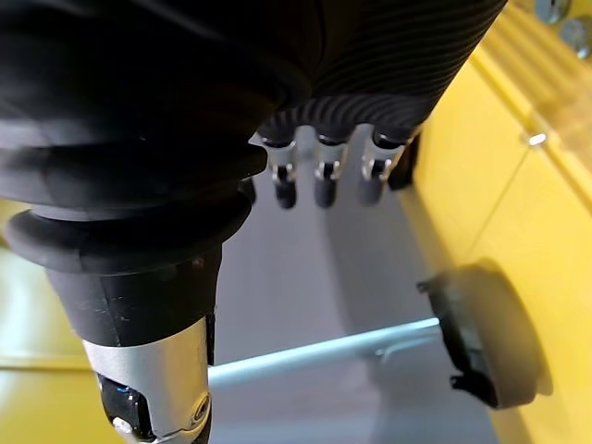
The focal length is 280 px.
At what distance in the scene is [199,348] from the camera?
85 mm

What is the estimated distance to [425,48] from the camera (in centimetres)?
7.1

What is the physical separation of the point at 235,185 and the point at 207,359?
0.217ft

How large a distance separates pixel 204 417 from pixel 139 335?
0.198 feet

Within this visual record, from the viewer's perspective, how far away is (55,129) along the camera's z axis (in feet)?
0.138

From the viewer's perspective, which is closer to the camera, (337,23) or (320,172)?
(337,23)

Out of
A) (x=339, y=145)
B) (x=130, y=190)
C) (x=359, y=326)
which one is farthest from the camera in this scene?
(x=359, y=326)

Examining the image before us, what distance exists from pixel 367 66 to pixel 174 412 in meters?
0.118

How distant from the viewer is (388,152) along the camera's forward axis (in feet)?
0.479

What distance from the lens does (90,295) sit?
0.201ft

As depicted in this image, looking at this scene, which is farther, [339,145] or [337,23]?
[339,145]

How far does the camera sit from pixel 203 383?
96mm

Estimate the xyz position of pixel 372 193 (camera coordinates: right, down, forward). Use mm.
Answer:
(53, -27, 181)

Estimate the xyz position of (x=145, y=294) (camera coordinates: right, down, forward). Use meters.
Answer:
(-0.033, 0.014, 0.065)

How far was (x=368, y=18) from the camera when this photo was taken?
6.2 centimetres

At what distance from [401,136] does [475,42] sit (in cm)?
5.1

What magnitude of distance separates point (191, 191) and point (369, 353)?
906 millimetres

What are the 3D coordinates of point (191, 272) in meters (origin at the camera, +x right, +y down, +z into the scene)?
(-0.024, 0.009, 0.068)

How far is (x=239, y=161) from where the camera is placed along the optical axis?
0.063m

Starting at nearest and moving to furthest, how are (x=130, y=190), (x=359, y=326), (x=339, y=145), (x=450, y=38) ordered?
(x=130, y=190)
(x=450, y=38)
(x=339, y=145)
(x=359, y=326)

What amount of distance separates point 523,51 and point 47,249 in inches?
14.74

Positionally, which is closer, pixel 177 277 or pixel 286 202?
pixel 177 277

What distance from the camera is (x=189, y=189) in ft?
0.178
